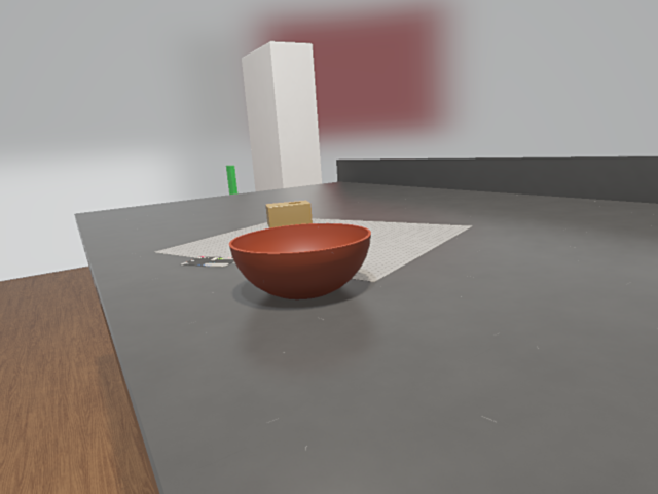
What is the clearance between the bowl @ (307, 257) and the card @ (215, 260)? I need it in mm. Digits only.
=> 123
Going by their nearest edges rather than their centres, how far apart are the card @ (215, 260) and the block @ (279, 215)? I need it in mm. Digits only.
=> 241
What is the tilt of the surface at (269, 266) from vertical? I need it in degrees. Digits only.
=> 14
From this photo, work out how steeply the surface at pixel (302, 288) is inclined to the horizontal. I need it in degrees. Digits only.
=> 49
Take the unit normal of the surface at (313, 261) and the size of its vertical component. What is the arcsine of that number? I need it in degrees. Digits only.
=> 11
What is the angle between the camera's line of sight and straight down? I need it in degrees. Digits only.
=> 77
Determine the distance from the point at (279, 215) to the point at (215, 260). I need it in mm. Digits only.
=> 281
